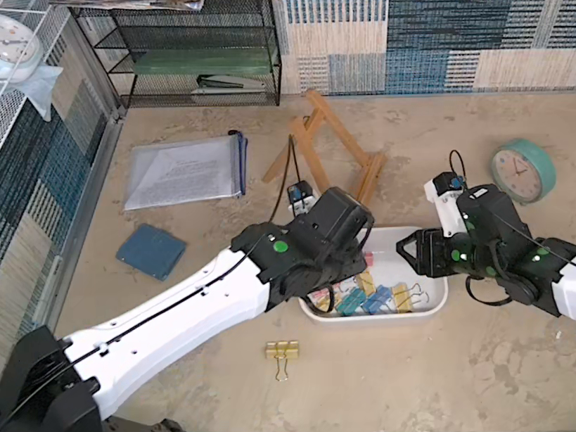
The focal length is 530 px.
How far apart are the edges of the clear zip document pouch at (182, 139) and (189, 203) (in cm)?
16.8
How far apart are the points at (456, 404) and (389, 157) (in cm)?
48.7
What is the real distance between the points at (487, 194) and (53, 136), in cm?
82.2
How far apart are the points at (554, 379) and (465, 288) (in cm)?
25.2
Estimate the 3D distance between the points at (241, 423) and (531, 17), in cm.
92.9
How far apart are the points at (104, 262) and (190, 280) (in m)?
0.535
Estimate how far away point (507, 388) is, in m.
0.834
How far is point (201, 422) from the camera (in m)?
0.810
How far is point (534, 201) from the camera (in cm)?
100.4
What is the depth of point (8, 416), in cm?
43.0
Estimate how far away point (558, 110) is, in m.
1.203
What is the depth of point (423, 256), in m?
0.761
